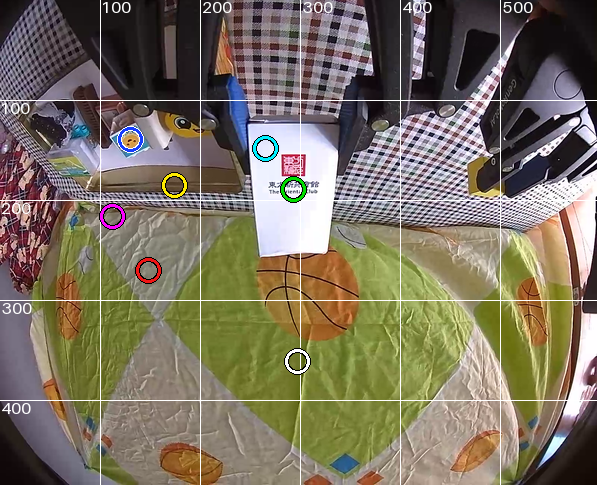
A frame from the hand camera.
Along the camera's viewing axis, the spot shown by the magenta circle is 385 millimetres out.
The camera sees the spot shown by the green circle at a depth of 109 millimetres.
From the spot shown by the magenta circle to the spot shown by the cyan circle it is 485 millimetres.
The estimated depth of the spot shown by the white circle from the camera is 287 millimetres.
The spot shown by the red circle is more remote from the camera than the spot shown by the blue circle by 176 millimetres.
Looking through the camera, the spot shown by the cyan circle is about 96 millimetres away.
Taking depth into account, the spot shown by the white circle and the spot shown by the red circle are 294 millimetres apart.
